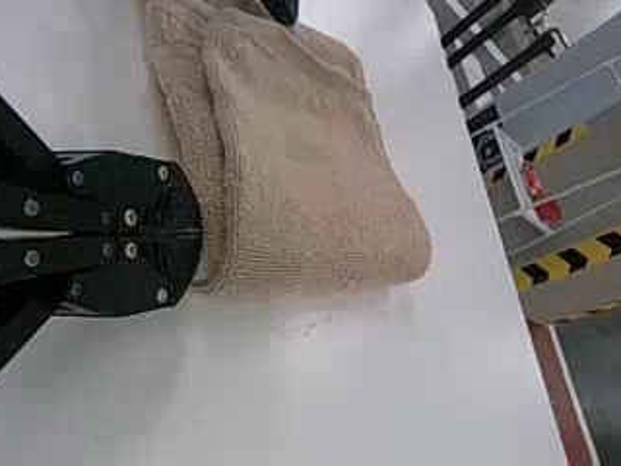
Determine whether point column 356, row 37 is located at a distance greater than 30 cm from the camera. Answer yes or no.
yes
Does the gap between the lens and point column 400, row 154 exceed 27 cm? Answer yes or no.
yes
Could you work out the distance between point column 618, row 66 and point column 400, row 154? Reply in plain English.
Straight line: 219.8 cm.
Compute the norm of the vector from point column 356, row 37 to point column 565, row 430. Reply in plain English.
Roughly 261.5 cm.
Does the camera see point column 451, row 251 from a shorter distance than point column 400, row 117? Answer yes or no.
yes
